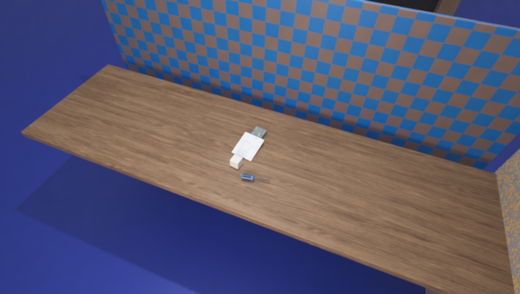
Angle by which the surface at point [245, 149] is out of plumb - 81°
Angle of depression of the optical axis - 49°
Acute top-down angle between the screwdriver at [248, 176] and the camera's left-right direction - 9°
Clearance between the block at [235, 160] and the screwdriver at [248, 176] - 3.8 centimeters
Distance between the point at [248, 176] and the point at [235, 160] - 8.4 centimeters
